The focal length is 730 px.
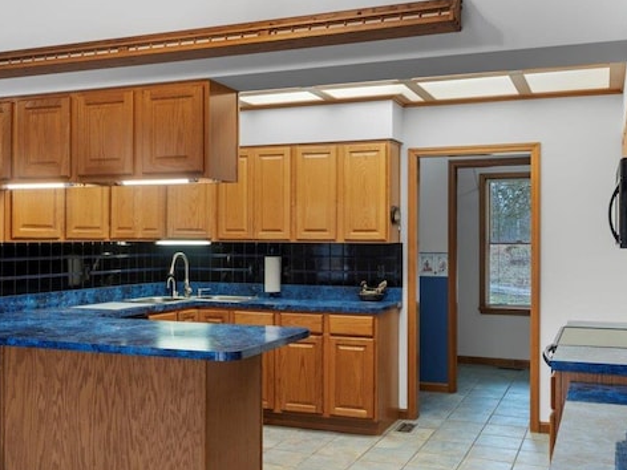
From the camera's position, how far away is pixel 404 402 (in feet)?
18.2

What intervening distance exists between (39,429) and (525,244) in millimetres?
5512

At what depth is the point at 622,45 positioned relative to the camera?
8.72 ft

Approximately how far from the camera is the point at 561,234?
513cm

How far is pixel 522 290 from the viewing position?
771 cm

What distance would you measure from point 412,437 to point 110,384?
7.86 ft

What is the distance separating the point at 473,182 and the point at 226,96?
4.85 metres

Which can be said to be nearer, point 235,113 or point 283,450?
point 235,113

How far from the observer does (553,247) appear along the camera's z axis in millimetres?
5148

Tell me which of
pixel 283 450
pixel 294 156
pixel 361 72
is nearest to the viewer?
pixel 361 72

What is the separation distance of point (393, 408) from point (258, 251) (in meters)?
1.69

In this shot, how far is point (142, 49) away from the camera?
3.20m

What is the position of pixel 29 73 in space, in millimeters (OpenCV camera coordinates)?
(-1385, -788, 3545)

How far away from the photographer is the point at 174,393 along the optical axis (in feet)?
10.8

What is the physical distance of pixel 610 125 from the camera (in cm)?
501

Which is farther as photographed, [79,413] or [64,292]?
[64,292]

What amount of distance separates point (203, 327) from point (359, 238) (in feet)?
6.20

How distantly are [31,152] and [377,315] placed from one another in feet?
8.31

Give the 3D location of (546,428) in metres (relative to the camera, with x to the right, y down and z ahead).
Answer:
(1.66, 1.37, 5.16)

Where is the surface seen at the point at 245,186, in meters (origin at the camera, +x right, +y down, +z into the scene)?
(-0.54, -0.38, 5.69)

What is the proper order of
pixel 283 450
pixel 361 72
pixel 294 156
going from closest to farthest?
pixel 361 72, pixel 283 450, pixel 294 156

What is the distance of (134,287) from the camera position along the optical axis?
5.95 metres
